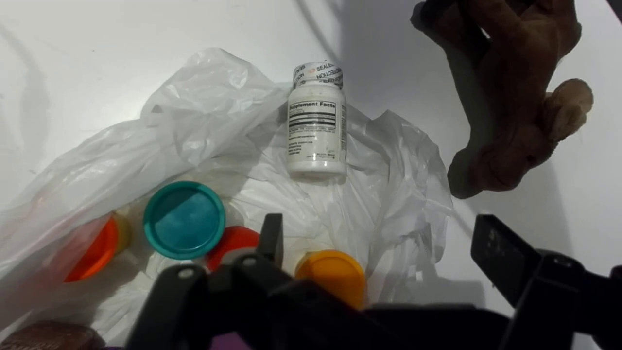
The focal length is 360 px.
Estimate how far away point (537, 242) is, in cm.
33.5
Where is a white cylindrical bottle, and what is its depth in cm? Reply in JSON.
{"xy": [317, 131], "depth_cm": 25.7}
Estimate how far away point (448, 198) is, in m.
0.308
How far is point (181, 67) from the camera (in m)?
0.266
